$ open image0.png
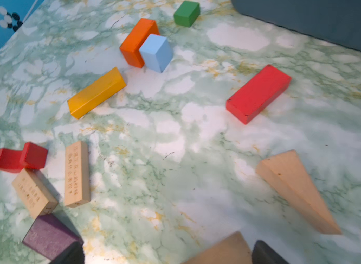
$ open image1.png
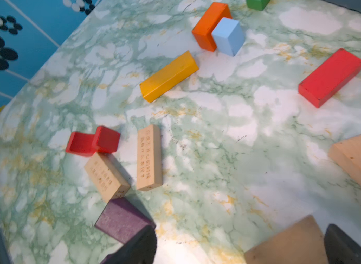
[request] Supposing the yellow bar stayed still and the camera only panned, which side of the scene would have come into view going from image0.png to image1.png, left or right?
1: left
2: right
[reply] 1
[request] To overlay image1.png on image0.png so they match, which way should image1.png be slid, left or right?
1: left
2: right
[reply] 1
